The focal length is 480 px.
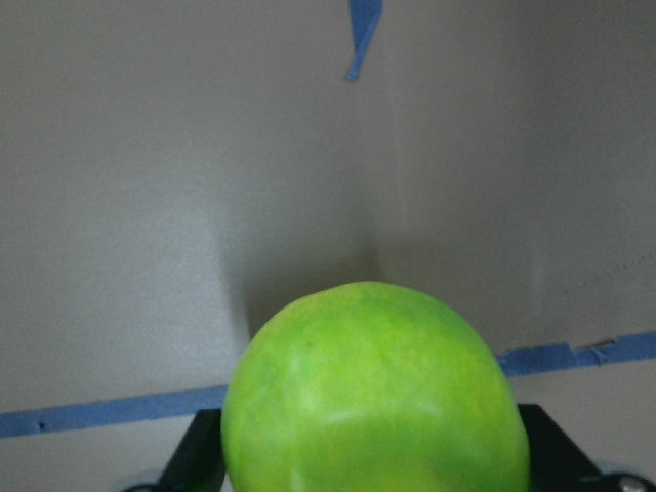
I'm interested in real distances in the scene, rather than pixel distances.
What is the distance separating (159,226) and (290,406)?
2.92 inches

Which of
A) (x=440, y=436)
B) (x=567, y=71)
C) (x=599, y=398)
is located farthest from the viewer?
(x=599, y=398)

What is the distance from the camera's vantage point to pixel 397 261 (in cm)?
15.5

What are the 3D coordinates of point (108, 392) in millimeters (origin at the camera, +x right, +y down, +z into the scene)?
(-80, 52, 171)

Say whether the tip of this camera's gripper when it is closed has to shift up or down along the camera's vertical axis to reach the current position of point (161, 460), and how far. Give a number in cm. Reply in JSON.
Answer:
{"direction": "down", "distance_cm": 2.1}

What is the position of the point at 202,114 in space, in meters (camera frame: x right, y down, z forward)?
(-0.039, -0.041, 0.148)

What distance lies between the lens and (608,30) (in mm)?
137

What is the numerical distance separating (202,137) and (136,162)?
0.076 ft

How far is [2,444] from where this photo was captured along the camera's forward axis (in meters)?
0.178

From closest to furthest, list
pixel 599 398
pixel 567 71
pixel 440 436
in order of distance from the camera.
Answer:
pixel 440 436 < pixel 567 71 < pixel 599 398

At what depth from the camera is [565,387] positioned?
162mm

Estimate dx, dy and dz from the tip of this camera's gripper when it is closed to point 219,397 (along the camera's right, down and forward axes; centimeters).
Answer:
(-5.1, -0.5, 0.8)

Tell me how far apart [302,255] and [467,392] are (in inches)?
2.57

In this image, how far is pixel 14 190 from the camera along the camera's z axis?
156mm

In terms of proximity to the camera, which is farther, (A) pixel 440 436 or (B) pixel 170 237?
(B) pixel 170 237

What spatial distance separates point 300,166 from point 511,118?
0.066 metres

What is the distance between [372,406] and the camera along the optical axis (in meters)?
0.120

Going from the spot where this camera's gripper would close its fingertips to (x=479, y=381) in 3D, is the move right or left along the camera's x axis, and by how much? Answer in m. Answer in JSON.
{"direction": "right", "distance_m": 0.028}

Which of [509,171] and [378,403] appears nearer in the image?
[378,403]

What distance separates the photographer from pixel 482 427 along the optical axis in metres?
0.121

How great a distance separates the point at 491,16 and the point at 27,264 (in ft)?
0.552

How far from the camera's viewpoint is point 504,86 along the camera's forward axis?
0.142m

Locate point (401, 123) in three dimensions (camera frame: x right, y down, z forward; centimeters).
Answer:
(2.2, -3.8, 14.5)

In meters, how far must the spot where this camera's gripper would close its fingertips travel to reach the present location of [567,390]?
0.070

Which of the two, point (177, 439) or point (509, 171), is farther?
point (177, 439)

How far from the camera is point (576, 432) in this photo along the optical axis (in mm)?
166

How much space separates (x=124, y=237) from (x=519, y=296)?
0.132 m
